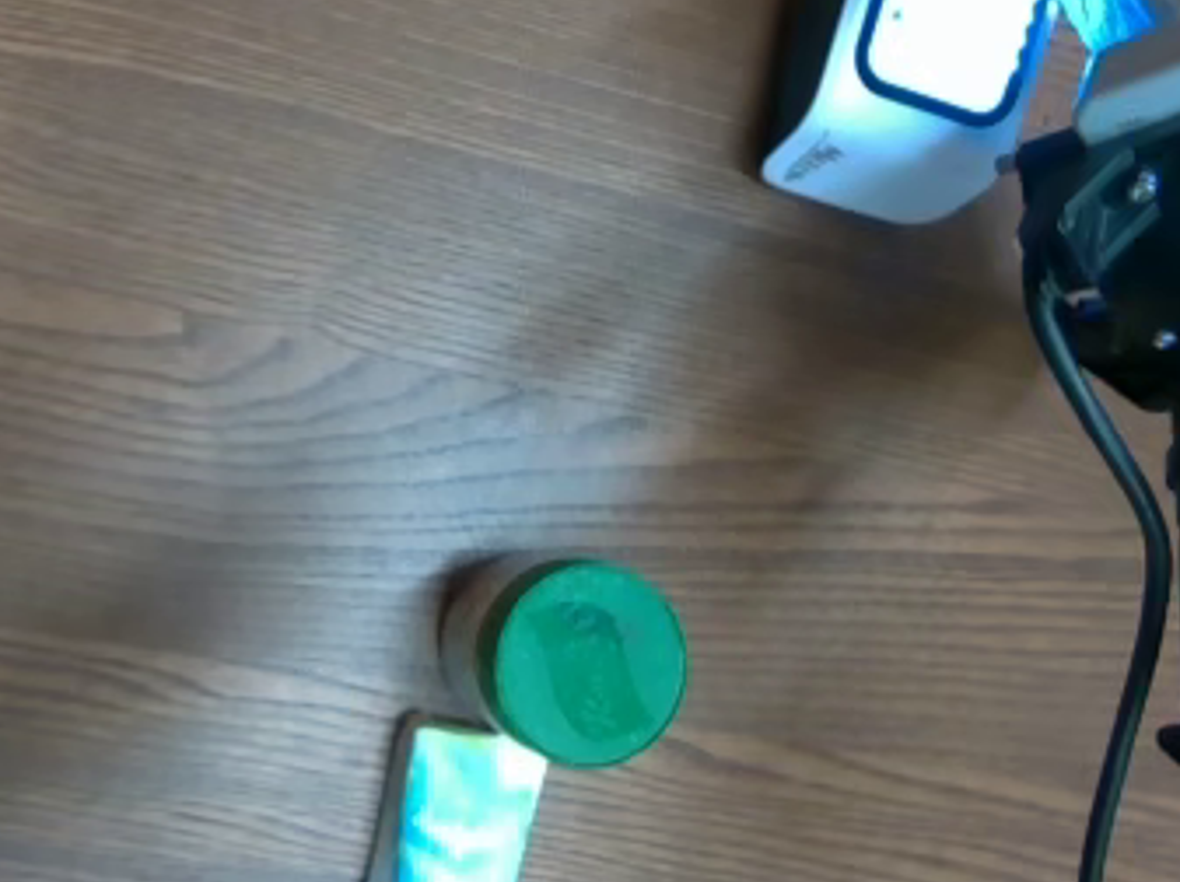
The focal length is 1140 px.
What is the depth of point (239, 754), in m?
0.42
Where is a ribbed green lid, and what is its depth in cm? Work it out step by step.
Position in the image: (582, 656)
Endpoints: (481, 663), (684, 663)
Apparent size = 684 - 481 = 203 px
Physical size ≈ 6.7 cm
Depth = focal length × physical size / apparent size = 1140 × 6.7 / 203 = 37.6 cm
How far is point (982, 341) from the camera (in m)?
0.52
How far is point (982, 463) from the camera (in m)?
0.51
